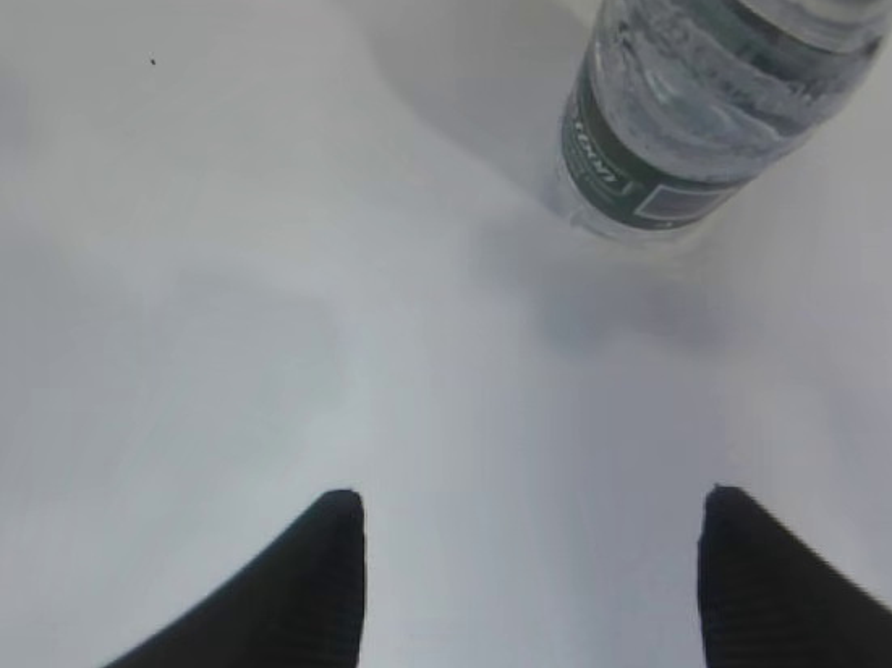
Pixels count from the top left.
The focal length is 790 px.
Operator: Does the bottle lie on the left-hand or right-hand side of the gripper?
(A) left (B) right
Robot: (B) right
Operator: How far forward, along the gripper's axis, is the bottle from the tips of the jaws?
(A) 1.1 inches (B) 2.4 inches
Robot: (B) 2.4 inches
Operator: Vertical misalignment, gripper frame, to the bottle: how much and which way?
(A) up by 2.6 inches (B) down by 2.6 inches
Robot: (A) up by 2.6 inches
